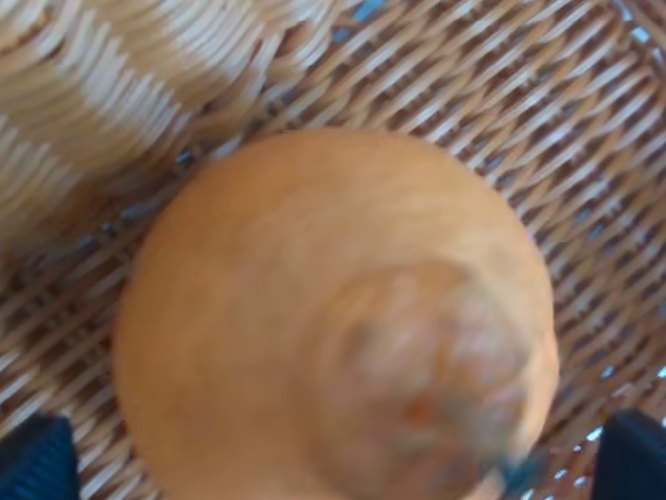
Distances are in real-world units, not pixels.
The distance of the point at (645,99) from the point at (121,435) is about 6 inches.
The point at (659,230) and the point at (18,153) are 6 inches apart.
The point at (645,213) has a depth from the camera of 8 inches.
The point at (17,64) is at a depth of 5 inches.
